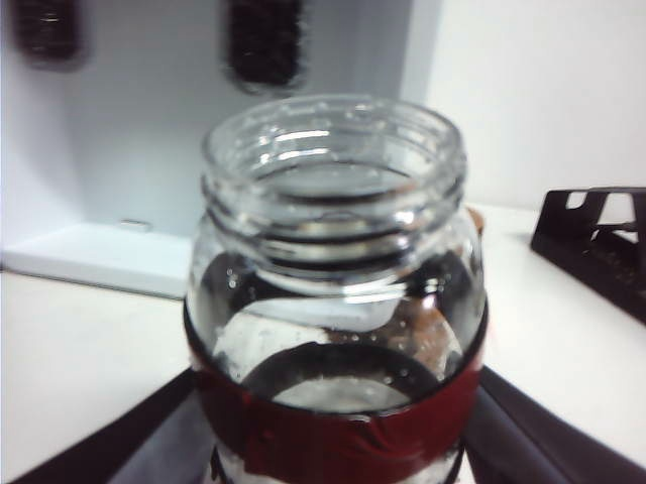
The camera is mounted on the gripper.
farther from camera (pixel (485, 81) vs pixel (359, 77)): Pixel (485, 81).
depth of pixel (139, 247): 12.0 inches.
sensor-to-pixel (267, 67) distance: 7.9 inches.
